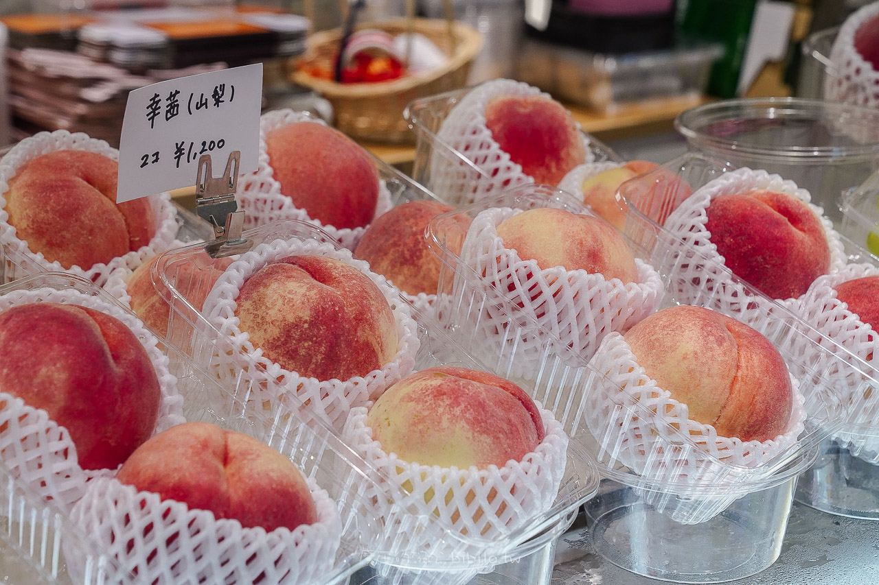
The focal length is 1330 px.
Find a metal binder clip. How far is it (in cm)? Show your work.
Position in the image: (220, 206)
Endpoints: (209, 155), (229, 255)
Span in pixels = √((229 - 209)² + (255 - 155)²) = 102 px
Actual span ≈ 5.1 cm
Depth = focal length × actual span / span in pixels = 1330 × 5.1 / 102 = 66.5 cm
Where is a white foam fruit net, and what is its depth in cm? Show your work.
Position in the image: (201, 538)
Endpoints: (75, 522), (336, 551)
Span in pixels = √((336 - 75)² + (551 - 522)²) = 263 px
Actual span ≈ 10.4 cm
Depth = focal length × actual span / span in pixels = 1330 × 10.4 / 263 = 52.6 cm
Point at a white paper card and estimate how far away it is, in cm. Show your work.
Position in the image: (188, 128)
Endpoints: (119, 171), (262, 84)
Span in pixels = √((262 - 119)² + (171 - 84)²) = 167 px
Actual span ≈ 8.2 cm
Depth = focal length × actual span / span in pixels = 1330 × 8.2 / 167 = 65.3 cm
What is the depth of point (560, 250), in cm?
68.2
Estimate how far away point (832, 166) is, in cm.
87.9
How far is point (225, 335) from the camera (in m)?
0.618
